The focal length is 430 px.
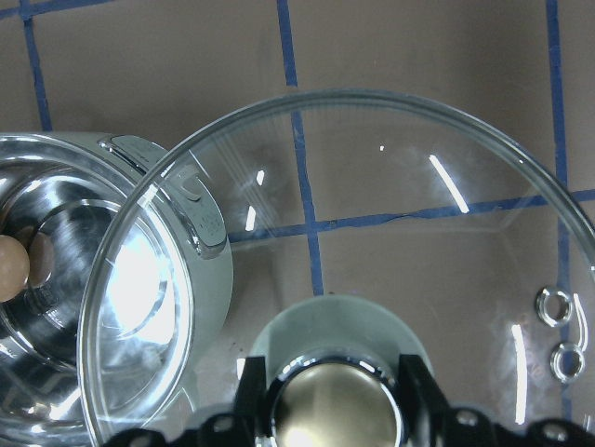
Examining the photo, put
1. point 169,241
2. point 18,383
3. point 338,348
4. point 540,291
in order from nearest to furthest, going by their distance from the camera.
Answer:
point 338,348 < point 169,241 < point 18,383 < point 540,291

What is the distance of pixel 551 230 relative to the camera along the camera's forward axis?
405 mm

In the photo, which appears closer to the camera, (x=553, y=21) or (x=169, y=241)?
(x=169, y=241)

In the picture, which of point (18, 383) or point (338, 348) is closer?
point (338, 348)

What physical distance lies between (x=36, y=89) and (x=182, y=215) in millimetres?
237

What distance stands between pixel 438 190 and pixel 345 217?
9.0cm

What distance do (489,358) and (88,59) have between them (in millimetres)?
482

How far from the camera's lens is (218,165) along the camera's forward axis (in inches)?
16.30

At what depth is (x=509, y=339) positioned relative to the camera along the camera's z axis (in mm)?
422

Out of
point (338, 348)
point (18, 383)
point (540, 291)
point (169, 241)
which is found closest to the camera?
point (338, 348)

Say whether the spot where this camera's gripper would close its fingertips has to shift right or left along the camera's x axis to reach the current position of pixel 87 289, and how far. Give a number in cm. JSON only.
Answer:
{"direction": "left", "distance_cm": 11.6}

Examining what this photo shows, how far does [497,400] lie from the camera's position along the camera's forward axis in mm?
431

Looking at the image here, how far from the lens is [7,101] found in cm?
41.9

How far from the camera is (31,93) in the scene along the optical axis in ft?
1.366

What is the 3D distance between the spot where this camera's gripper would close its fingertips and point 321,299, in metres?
0.029

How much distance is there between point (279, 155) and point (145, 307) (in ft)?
0.606

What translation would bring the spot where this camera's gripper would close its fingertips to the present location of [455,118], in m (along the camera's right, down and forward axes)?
(0.060, -0.106, 0.040)

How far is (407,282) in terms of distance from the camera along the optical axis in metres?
0.420

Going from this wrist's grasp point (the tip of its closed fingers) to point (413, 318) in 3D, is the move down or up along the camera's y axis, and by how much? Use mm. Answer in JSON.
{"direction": "down", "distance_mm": 36}

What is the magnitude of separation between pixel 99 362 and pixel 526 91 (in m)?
0.399

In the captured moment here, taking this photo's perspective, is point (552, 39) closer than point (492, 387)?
Yes

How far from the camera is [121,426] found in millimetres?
312

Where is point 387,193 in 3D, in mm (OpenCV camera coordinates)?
(83, -29, 409)

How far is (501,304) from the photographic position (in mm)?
418

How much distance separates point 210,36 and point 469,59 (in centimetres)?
23.6

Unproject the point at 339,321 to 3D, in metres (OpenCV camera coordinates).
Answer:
(0.015, 0.036, 0.157)

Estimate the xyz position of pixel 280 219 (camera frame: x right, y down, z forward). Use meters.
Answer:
(-0.019, -0.004, 0.419)
